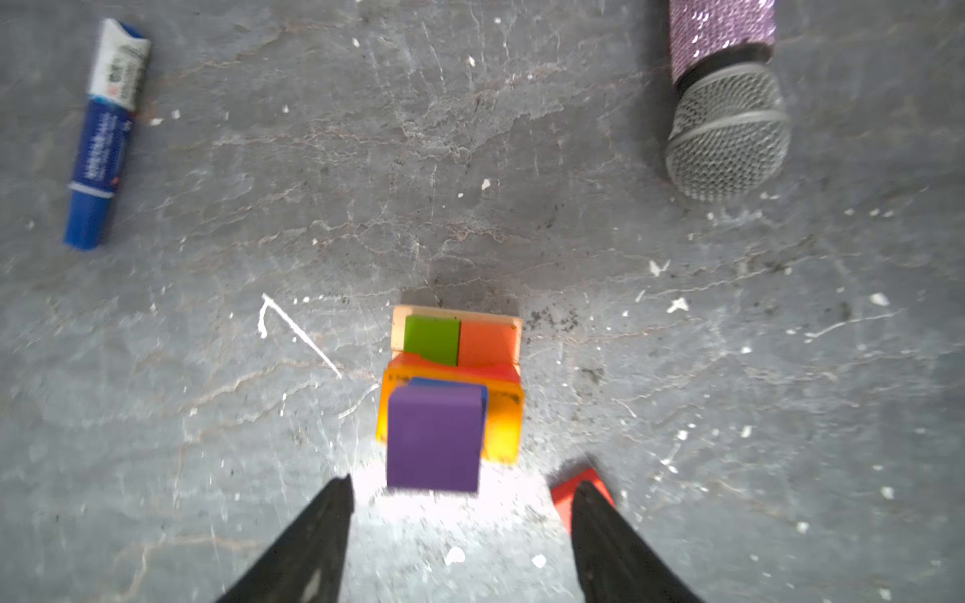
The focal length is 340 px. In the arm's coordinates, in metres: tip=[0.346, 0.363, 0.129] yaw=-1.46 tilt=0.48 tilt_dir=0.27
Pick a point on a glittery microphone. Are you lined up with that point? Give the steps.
Glittery microphone: pixel (725, 114)
Spot straight below the gripper: (460, 475)
Error right in the picture ~ 0.117 m
Error up in the picture ~ 0.129 m
Picture right, in the arm's axes = (cos(yaw), sin(yaw)) = (cos(-1.46), sin(-1.46)) = (0.111, -0.994)
Picture up, in the arm's axes = (-sin(yaw), cos(yaw)) = (0.994, 0.111)
Move = error right * picture right + error up * picture up = 0.117 * (0.111, -0.994) + 0.129 * (0.994, 0.111) = (0.141, -0.102) m
Target = tip + move = (0.346, 0.363) + (0.141, -0.102) = (0.487, 0.261) m
Length of the move = sqrt(0.141**2 + (-0.102)**2) = 0.174 m
Lined up (within 0.02 m)? 0.174 >= 0.02, so no
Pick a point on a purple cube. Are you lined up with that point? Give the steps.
Purple cube: pixel (433, 438)
Spot straight below the gripper: (460, 475)
Error right in the picture ~ -0.008 m
Error up in the picture ~ 0.011 m
Picture right, in the arm's axes = (cos(yaw), sin(yaw)) = (cos(-1.46), sin(-1.46)) = (0.111, -0.994)
Picture up, in the arm's axes = (-sin(yaw), cos(yaw)) = (0.994, 0.111)
Move = error right * picture right + error up * picture up = -0.008 * (0.111, -0.994) + 0.011 * (0.994, 0.111) = (0.010, 0.009) m
Target = tip + move = (0.346, 0.363) + (0.010, 0.009) = (0.356, 0.372) m
Length of the move = sqrt(0.010**2 + 0.009**2) = 0.013 m
Lined up (within 0.02 m)? 0.013 < 0.02, so yes
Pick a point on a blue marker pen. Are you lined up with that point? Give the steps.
Blue marker pen: pixel (102, 141)
Spot straight below the gripper: (460, 475)
Error right in the picture ~ -0.222 m
Error up in the picture ~ 0.143 m
Picture right, in the arm's axes = (cos(yaw), sin(yaw)) = (cos(-1.46), sin(-1.46)) = (0.111, -0.994)
Picture up, in the arm's axes = (-sin(yaw), cos(yaw)) = (0.994, 0.111)
Move = error right * picture right + error up * picture up = -0.222 * (0.111, -0.994) + 0.143 * (0.994, 0.111) = (0.117, 0.237) m
Target = tip + move = (0.346, 0.363) + (0.117, 0.237) = (0.463, 0.600) m
Length of the move = sqrt(0.117**2 + 0.237**2) = 0.264 m
Lined up (within 0.02 m)? 0.264 >= 0.02, so no
